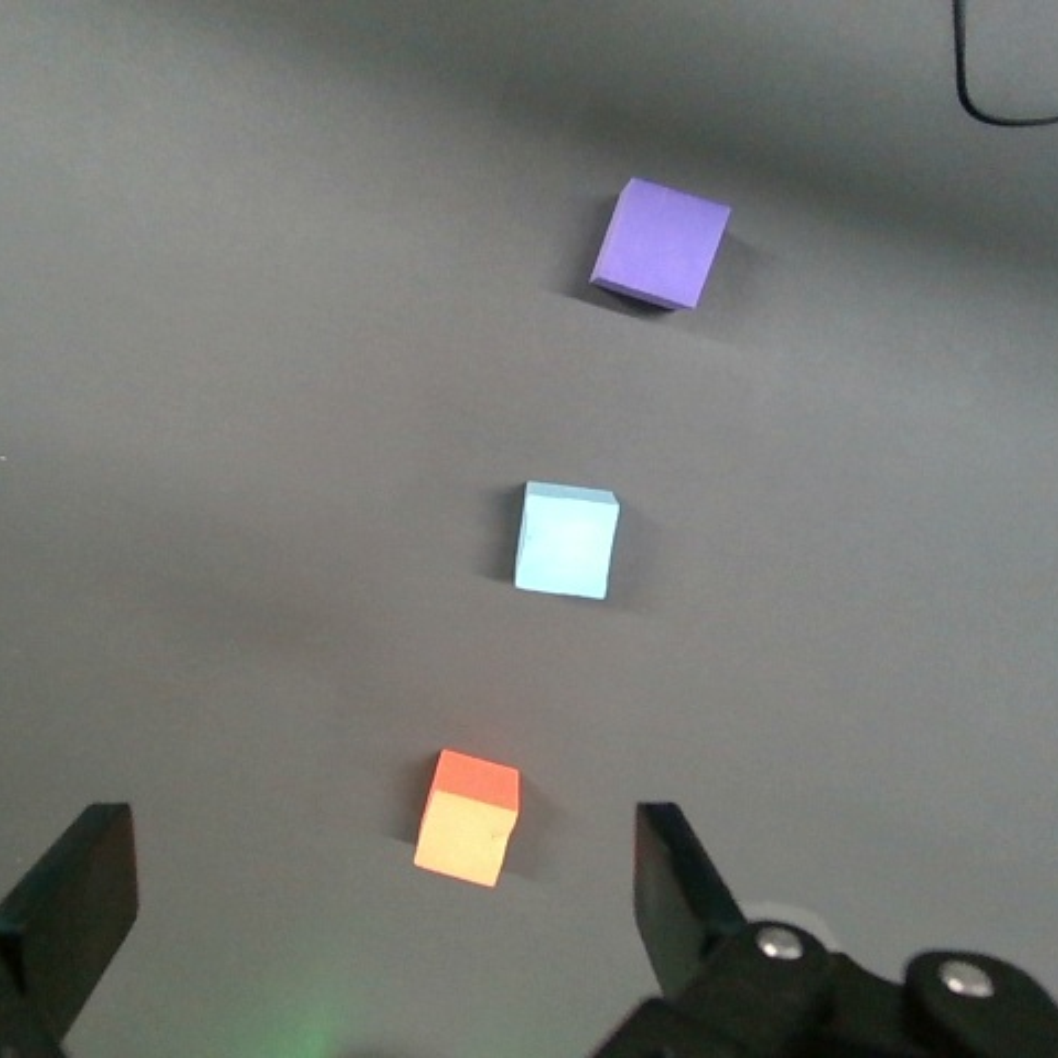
Would pushing the orange block located at (470, 814) away from the purple block located at (666, 232) send it rightward in this image?
Answer: no
With left and right reversed by mistake, which of the orange block located at (470, 814) or the purple block located at (666, 232) would be picked as 'the one on the right'?
Answer: the orange block
Reading the photo row by row from the bottom, which of the purple block located at (666, 232) or the sky-blue cube located at (567, 519) would you reach first?
Answer: the sky-blue cube
